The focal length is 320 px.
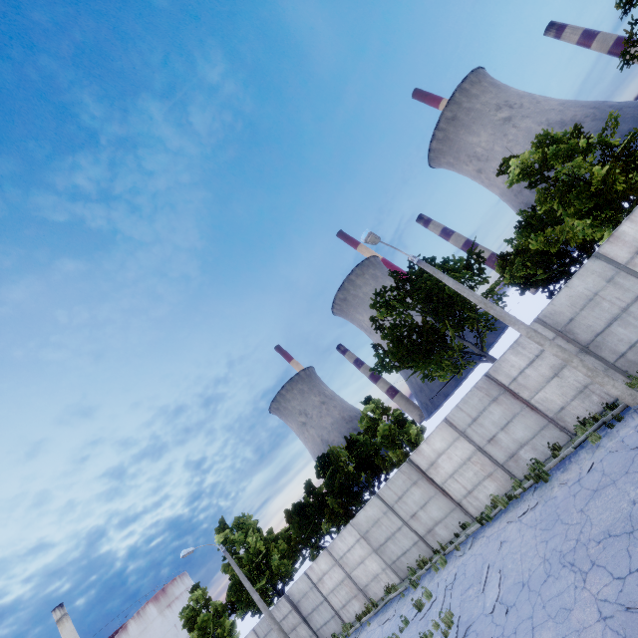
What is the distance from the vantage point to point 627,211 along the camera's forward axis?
1152 centimetres

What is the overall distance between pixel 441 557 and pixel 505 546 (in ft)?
13.8

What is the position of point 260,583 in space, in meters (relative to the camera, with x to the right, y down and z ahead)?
(-4.45, 20.21, 24.36)

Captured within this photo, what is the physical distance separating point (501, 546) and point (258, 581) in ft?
71.3

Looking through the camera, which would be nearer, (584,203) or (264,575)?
(584,203)

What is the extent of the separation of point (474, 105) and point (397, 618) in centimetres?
9675

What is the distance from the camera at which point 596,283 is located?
37.4 ft

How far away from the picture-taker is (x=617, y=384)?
10.3 m

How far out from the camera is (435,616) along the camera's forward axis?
11.5m

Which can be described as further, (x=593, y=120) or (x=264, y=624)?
(x=593, y=120)

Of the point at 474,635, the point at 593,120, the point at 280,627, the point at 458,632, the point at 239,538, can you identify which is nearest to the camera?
the point at 474,635

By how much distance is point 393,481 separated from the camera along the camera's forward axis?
53.4ft

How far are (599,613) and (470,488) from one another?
332 inches

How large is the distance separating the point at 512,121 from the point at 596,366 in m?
85.1

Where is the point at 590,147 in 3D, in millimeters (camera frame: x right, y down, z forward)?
(10079, -6380, 11836)

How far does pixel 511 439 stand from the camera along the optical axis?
13.3 m

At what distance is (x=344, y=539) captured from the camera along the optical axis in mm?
18484

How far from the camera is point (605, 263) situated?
11.2 meters

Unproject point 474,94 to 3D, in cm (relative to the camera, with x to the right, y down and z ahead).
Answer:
(3754, -5444, 7725)

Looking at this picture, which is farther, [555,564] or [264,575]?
[264,575]

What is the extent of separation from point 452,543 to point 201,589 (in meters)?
31.5

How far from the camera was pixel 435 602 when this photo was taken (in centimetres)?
1213

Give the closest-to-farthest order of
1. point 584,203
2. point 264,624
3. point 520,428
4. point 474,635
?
point 474,635 < point 584,203 < point 520,428 < point 264,624
